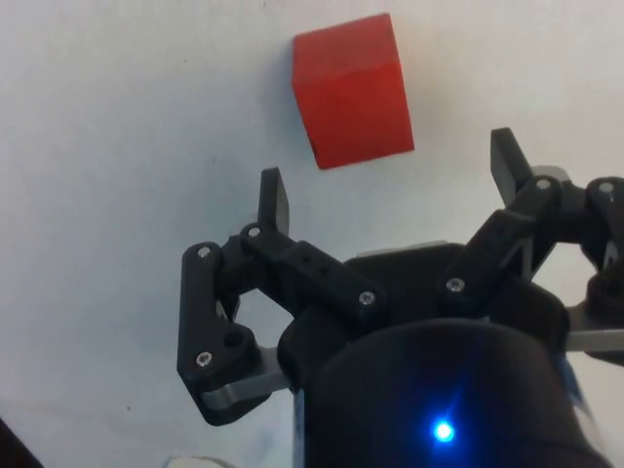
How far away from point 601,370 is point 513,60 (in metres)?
0.30

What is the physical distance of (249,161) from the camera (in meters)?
0.35

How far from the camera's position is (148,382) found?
19.87 inches

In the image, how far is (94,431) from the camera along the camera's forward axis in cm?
55.8

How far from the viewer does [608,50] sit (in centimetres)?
30.7

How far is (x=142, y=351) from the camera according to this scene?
47.6cm

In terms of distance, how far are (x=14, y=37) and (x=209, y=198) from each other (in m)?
0.13

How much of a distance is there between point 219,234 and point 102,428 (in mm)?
276

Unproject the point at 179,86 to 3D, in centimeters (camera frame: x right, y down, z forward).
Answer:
(-7.2, -8.5, 31.9)

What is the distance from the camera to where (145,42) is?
0.993 feet

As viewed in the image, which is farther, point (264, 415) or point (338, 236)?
point (264, 415)

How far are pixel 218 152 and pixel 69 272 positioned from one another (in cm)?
15.1

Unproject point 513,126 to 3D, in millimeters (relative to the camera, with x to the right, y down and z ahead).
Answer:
(112, -67, 336)

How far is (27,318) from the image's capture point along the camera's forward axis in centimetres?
44.8

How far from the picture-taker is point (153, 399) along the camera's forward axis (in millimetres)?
522

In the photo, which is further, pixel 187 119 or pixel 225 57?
pixel 187 119

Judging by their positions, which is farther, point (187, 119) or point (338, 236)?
point (338, 236)

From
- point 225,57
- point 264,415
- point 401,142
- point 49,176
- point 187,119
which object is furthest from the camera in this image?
point 264,415

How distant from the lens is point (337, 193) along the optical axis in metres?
0.37

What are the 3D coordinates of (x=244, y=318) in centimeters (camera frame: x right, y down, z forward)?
(-5.2, 5.6, 44.5)

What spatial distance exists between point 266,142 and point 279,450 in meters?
0.35

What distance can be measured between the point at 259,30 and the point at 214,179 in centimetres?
9.8

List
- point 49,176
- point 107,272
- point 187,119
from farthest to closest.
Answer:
point 107,272 → point 49,176 → point 187,119
